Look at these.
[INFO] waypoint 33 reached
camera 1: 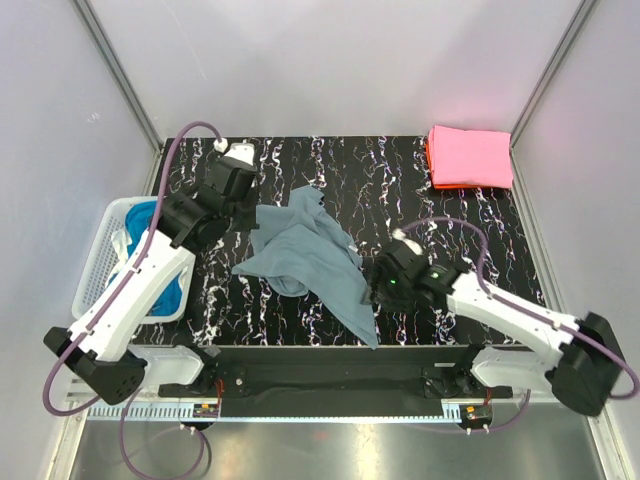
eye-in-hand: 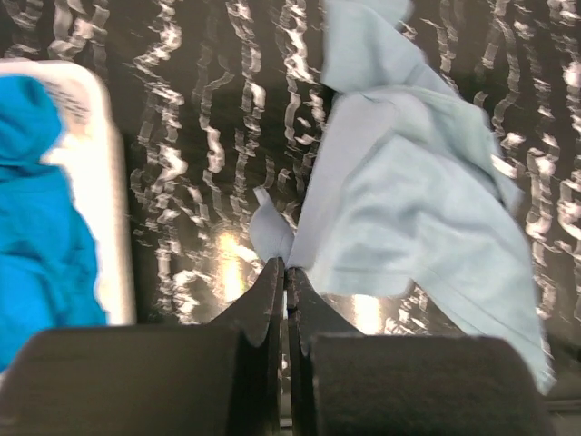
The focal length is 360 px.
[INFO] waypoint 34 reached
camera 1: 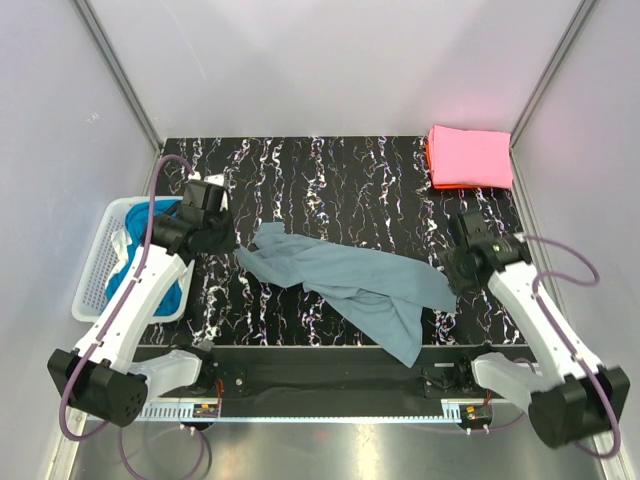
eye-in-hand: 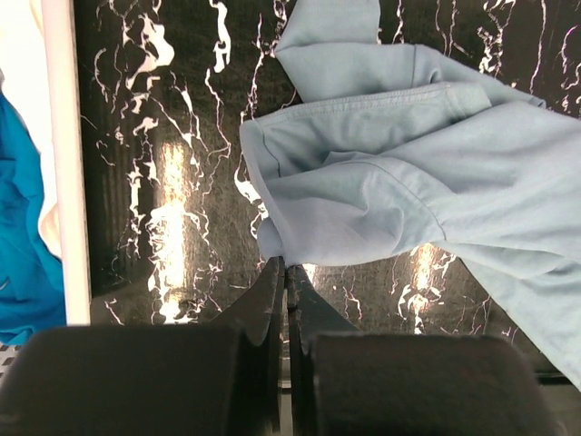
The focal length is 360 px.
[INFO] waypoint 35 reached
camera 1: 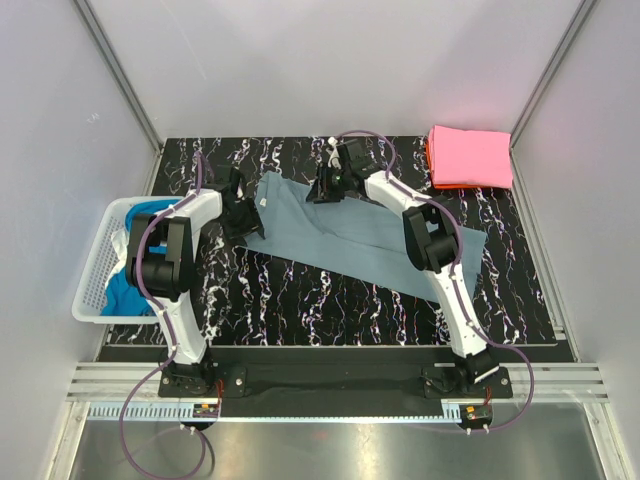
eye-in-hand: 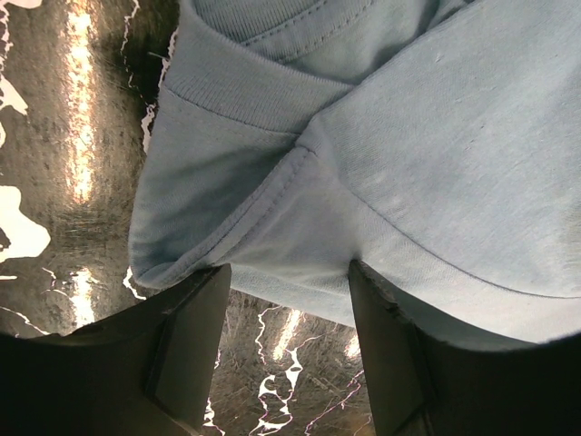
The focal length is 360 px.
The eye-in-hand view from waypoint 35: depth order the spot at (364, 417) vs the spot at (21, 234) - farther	spot at (364, 417)
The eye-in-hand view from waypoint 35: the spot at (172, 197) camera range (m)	0.121
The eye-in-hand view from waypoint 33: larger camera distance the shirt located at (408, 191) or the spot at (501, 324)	spot at (501, 324)
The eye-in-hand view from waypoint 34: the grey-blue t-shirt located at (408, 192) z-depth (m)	0.305
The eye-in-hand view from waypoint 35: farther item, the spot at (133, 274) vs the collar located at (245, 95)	spot at (133, 274)
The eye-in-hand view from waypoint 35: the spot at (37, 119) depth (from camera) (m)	0.104
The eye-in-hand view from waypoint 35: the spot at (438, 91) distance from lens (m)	0.118
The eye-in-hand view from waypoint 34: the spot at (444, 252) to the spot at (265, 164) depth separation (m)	0.056
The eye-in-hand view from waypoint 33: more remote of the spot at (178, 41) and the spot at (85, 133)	spot at (178, 41)
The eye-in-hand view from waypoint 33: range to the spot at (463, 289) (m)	0.383
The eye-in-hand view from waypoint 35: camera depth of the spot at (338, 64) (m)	0.108
